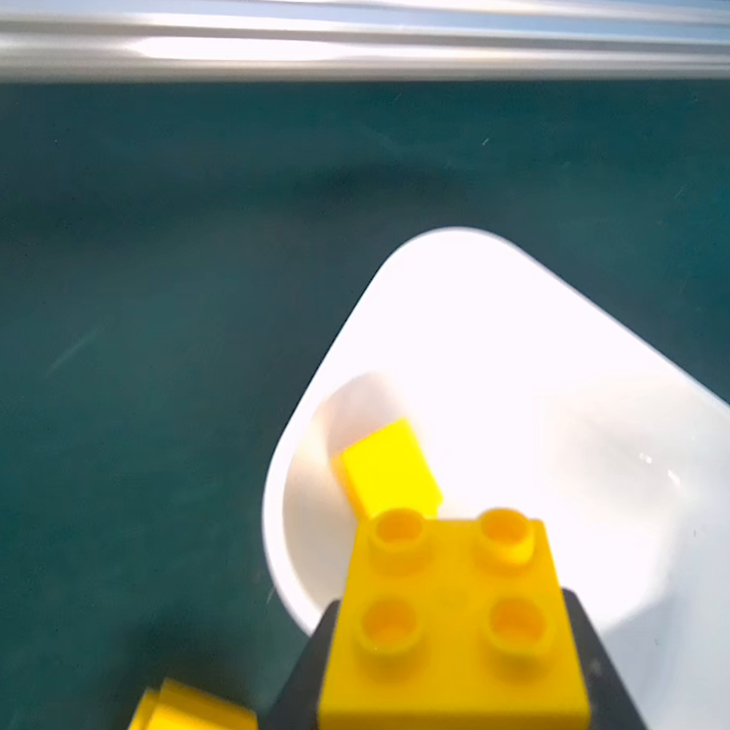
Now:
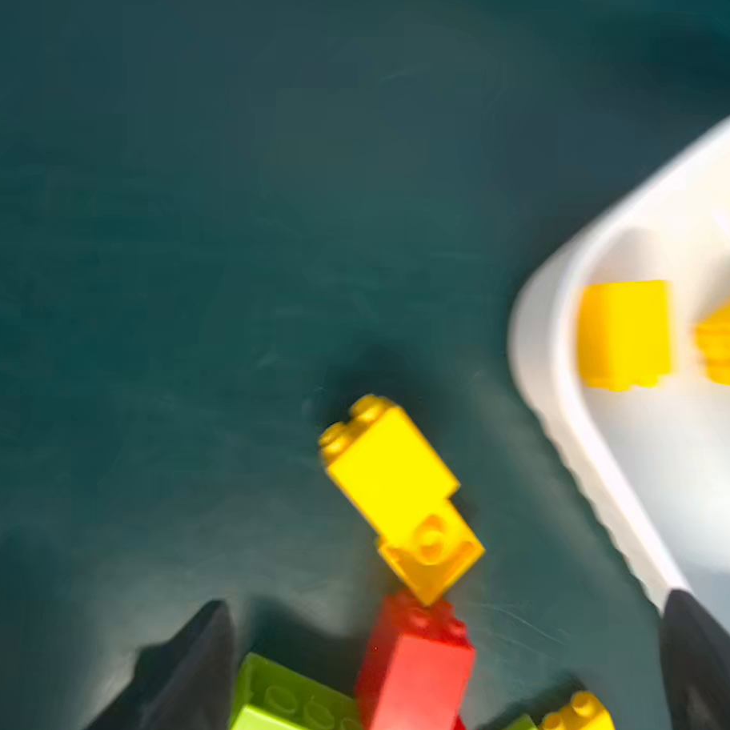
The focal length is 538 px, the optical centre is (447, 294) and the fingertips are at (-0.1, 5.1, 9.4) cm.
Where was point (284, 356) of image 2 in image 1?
[33, 707]
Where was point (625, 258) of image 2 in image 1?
[377, 404]
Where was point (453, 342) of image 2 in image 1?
[227, 579]
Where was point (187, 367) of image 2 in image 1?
out of view
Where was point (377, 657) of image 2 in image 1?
out of view
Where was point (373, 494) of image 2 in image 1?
out of view
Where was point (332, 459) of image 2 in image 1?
out of view
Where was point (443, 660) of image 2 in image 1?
out of view
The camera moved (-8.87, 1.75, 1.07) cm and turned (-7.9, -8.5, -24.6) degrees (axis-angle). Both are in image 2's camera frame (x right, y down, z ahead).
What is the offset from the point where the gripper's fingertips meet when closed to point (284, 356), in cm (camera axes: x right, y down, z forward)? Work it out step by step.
Same point in image 1: (33, 707)
Lens distortion: small
Corrected for the turn = (33, 707) rotated by (7.9, 8.5, 24.6) degrees = (73, 413)
Parallax in x = 73 - 284 = -211 px
Pixels from centre = 73 - 447 = -374 px
Depth = (focal length · move right - pixels from centre · move ahead) / parallax = (538 · (-8.87) - (-374) · 1.07) / (-211) = (-4772.06 - (-400.18)) / (-211) = -4371.88 / (-211) = 20.7 cm
Right of the camera ≈ -6.3 cm
Down from the camera ≈ 2.2 cm
Offset = (right, down, depth) - fingertips = (-6.3, 2.2, 20.7) - (-0.1, 5.1, 9.4) = (-6.2, -2.9, 11.3) cm
If I closed now, would that point be between the fingertips? no
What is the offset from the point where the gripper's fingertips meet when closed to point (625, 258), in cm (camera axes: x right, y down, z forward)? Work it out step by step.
Same point in image 1: (377, 404)
Lens distortion: small
Corrected for the turn = (377, 404) rotated by (7.9, 8.5, 24.6) degrees = (433, 308)
Parallax in x = 433 - 625 = -192 px
Pixels from centre = 433 - 447 = -14 px
Depth = (focal length · move right - pixels from centre · move ahead) / parallax = (538 · (-8.87) - (-14) · 1.07) / (-192) = (-4772.06 - (-14.98)) / (-192) = -4757.08 / (-192) = 24.8 cm
Right of the camera = (x - centre x) · depth / focal length = (625 - 447) · 24.8 / 538 = 8.2 cm
Down from the camera = (y - centre y) · depth / focal length = (258 - 294) · 24.8 / 538 = -1.7 cm
Offset = (right, down, depth) - fingertips = (8.2, -1.7, 24.8) - (-0.1, 5.1, 9.4) = (8.3, -6.8, 15.4) cm
If I closed now, would that point be between the fingertips? no
